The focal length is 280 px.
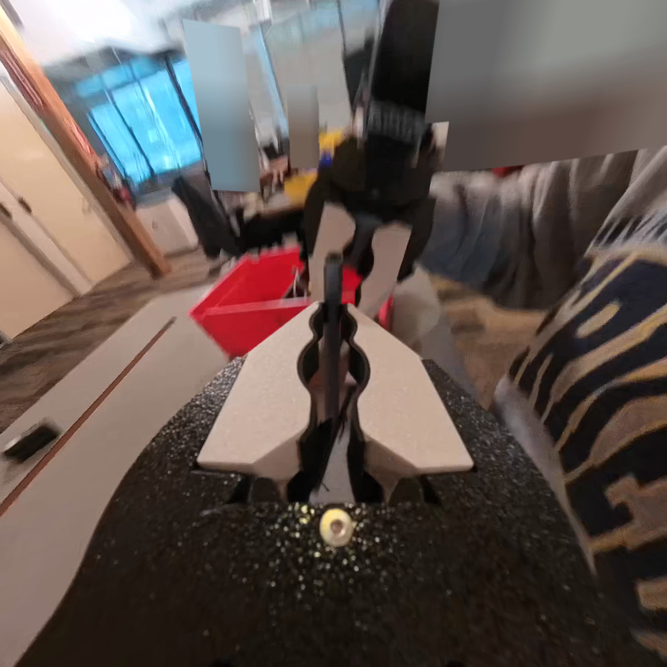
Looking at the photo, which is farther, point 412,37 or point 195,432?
point 412,37

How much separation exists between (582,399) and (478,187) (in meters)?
0.23

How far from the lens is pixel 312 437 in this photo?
2.91 inches

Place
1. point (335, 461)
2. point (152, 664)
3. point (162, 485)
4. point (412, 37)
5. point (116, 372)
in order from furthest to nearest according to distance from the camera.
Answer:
point (116, 372), point (335, 461), point (412, 37), point (162, 485), point (152, 664)

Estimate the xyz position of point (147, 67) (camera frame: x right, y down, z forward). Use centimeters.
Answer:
(-259.1, -369.8, 389.7)

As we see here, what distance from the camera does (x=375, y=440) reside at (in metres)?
0.07

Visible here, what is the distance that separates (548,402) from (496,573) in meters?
0.23

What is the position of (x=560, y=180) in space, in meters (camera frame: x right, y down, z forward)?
(0.225, -0.151, 0.277)

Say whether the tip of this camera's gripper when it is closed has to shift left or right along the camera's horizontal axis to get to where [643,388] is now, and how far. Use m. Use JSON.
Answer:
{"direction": "right", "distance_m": 0.169}

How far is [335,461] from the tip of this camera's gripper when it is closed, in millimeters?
201

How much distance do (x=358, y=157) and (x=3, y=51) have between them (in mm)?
4050

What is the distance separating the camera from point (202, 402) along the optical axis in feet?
0.26

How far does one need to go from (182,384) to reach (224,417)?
449mm

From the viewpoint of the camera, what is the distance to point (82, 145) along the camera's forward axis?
2710mm

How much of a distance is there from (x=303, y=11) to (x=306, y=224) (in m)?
6.35

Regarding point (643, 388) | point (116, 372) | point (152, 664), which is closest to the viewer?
point (152, 664)

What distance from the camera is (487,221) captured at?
0.30m

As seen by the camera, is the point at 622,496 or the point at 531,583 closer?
the point at 531,583

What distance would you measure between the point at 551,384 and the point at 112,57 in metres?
5.92

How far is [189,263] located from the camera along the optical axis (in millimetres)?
3708

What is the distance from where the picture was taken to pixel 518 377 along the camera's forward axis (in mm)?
276

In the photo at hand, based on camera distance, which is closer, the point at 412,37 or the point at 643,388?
the point at 412,37

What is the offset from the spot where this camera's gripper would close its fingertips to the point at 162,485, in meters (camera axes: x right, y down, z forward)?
(-0.036, 0.048, -0.093)

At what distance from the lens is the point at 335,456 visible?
29.3 cm

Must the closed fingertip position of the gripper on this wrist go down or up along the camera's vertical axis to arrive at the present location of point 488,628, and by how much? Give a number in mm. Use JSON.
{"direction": "down", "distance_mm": 57}

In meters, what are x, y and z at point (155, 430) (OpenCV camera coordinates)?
(-0.249, 0.137, 0.392)

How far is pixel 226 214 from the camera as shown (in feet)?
6.36
